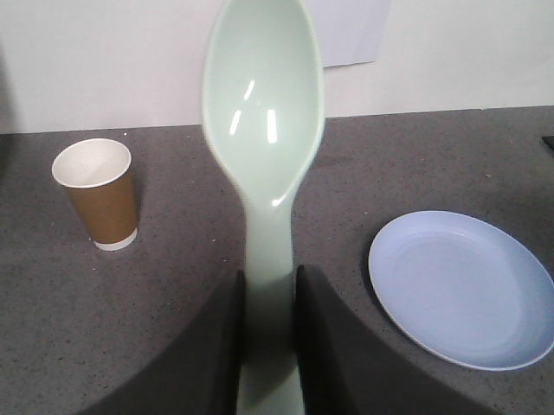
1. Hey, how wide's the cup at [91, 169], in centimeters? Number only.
7.6
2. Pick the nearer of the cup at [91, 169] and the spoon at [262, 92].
spoon
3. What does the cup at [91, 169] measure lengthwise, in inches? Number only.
5.5
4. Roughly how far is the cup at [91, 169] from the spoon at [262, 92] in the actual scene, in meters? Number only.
0.451
